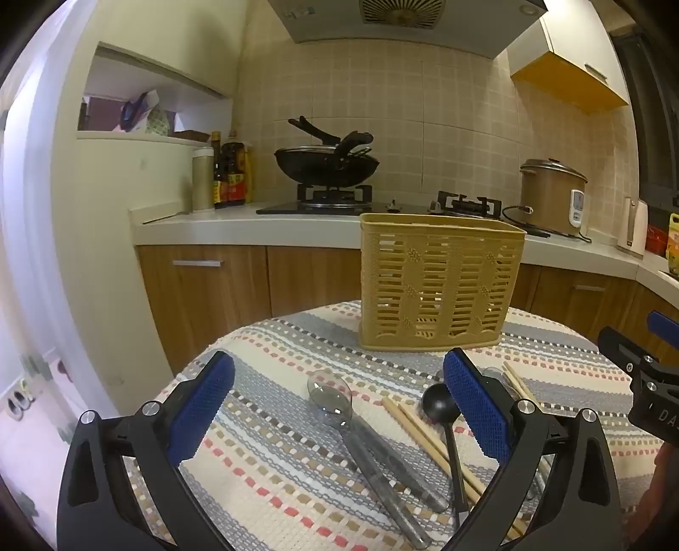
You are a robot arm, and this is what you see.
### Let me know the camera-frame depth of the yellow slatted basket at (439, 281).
The depth is 0.25 m.

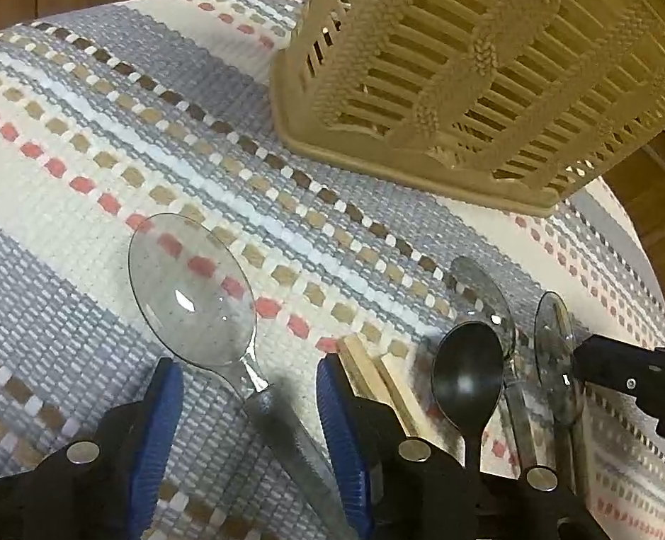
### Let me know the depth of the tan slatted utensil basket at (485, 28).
The depth is 0.12 m.

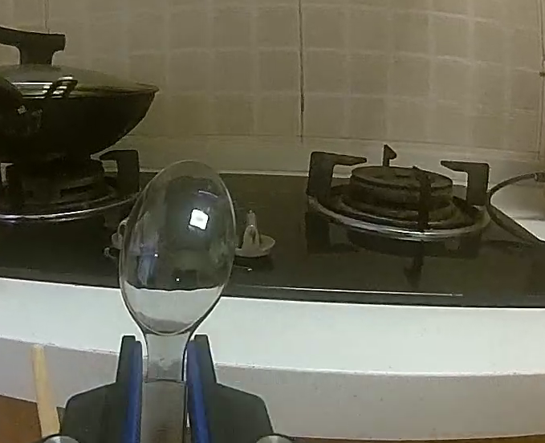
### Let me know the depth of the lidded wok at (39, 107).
The depth is 0.43 m.

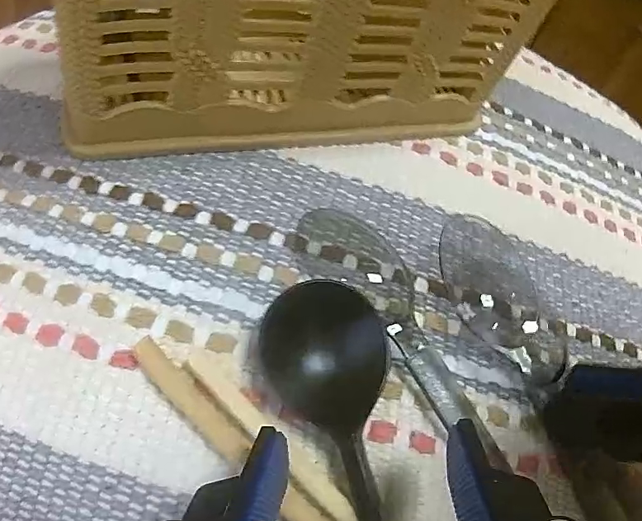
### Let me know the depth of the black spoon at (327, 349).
The depth is 0.14 m.

